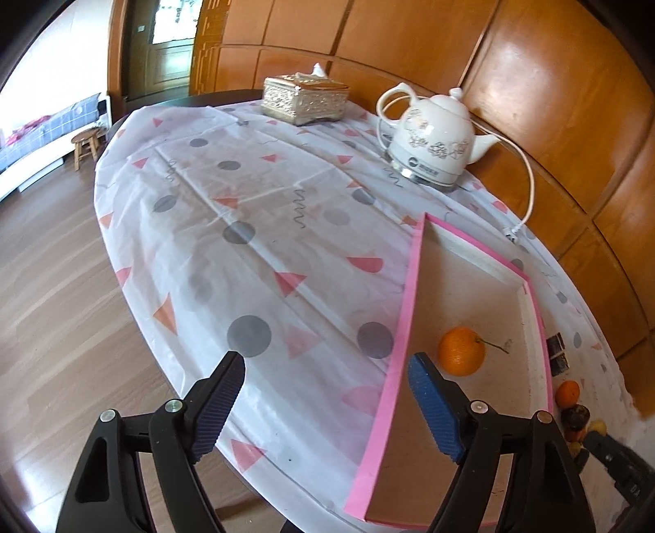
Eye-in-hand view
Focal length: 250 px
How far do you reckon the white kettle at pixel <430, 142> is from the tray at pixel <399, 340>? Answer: 35.3 cm.
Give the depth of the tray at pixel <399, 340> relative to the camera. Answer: 17.5 cm.
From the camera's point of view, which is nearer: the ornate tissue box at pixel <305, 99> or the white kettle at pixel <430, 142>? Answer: The white kettle.
